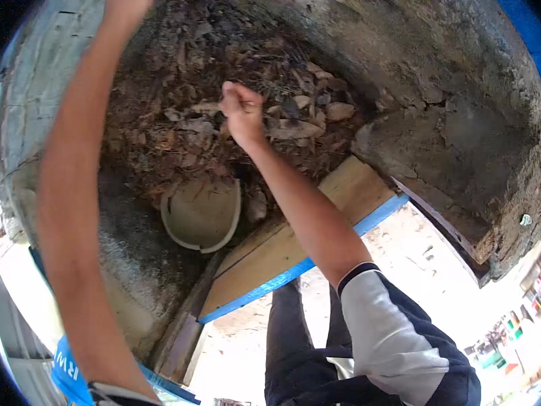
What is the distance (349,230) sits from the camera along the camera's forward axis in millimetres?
294

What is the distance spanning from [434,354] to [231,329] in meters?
2.060

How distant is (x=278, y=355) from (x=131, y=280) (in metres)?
0.561

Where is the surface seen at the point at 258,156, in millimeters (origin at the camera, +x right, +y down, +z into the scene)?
(-20, -79, 347)

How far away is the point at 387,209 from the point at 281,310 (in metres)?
0.494

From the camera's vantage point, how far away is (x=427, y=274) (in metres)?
1.197

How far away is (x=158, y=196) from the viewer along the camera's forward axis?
3.097ft

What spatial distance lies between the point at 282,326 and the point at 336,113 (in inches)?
26.01

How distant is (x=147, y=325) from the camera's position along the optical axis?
52.2 centimetres

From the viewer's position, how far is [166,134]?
0.647 metres

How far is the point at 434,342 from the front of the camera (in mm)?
139

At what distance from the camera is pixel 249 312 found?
1567 mm

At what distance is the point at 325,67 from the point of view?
517mm

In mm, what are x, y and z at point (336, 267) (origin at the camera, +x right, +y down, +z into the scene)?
(99, 99, 294)

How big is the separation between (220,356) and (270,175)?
2.789 m

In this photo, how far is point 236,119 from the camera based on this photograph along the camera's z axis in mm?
331

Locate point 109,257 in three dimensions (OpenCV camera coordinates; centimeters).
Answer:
(-58.5, 19.0, 56.4)
